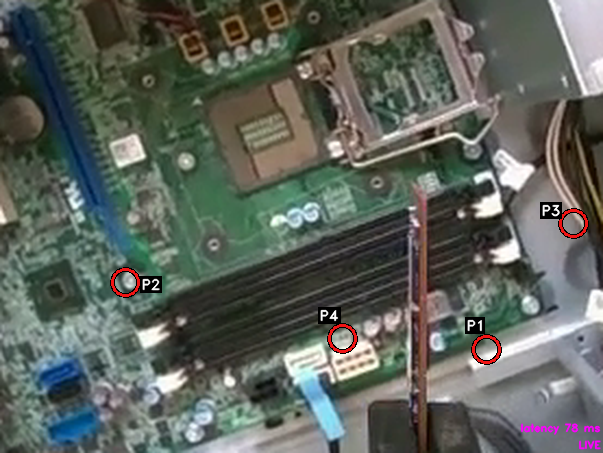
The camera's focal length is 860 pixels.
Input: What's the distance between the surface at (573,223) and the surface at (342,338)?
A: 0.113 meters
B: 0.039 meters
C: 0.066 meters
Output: A: 0.113 meters
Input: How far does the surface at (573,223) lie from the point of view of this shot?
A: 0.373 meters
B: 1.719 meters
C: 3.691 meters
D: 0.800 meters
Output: A: 0.373 meters
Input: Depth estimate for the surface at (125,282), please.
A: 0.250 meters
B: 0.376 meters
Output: B: 0.376 meters
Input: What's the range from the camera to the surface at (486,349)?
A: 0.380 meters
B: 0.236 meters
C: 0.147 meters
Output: A: 0.380 meters
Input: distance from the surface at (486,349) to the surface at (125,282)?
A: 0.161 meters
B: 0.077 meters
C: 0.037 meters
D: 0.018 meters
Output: A: 0.161 meters
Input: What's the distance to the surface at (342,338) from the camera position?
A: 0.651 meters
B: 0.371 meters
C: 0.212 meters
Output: B: 0.371 meters
